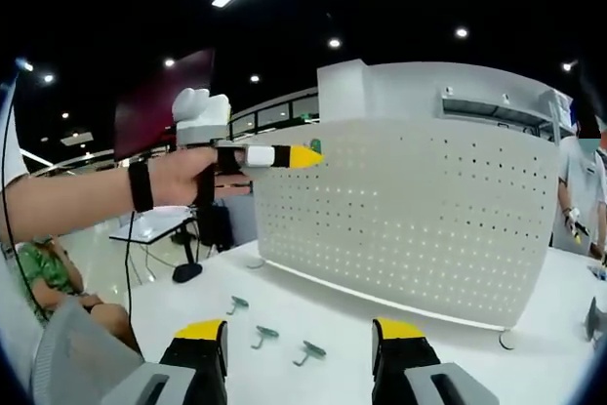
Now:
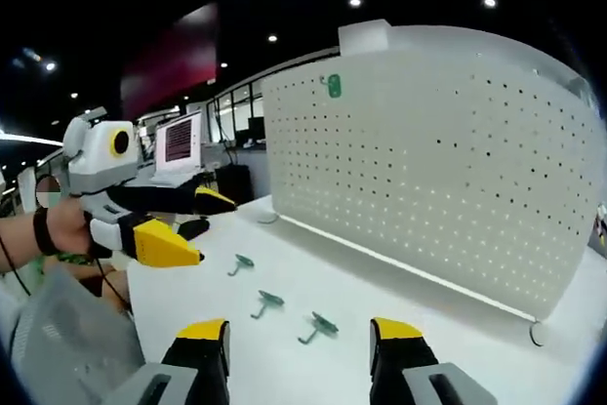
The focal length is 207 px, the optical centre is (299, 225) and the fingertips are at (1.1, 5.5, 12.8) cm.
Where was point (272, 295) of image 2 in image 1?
[268, 329]
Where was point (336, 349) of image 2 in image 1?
[325, 369]
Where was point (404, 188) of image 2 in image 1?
[375, 224]
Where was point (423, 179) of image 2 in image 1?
[393, 217]
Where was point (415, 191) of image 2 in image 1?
[385, 229]
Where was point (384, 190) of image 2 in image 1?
[358, 228]
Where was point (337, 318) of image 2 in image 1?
[324, 345]
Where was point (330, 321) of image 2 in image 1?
[319, 347]
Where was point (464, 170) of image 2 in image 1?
[432, 218]
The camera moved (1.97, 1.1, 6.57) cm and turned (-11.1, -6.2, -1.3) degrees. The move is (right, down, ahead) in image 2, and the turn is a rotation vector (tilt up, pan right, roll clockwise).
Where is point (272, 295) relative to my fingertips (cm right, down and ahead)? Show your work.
Match in image 1: (268, 329)
Lens distortion: too large to triangulate
Depth by eye: about 28.5 cm
Right of the camera: about -3.9 cm
Down from the camera: about 10.0 cm
From the fingertips = (right, down, depth) - fingertips = (-3.9, 10.0, 28.5) - (1.1, 5.5, 12.8) = (-5.0, 4.5, 15.7) cm
If I closed now, would that point be between the fingertips? no
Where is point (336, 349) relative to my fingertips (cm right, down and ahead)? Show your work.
Match in image 1: (325, 369)
Lens distortion: too large to triangulate
Depth by eye: about 21.9 cm
Right of the camera: about 4.5 cm
Down from the camera: about 15.3 cm
From the fingertips = (right, down, depth) - fingertips = (4.5, 15.3, 21.9) - (1.1, 5.5, 12.8) = (3.4, 9.8, 9.1) cm
If I closed now, would that point be between the fingertips? no
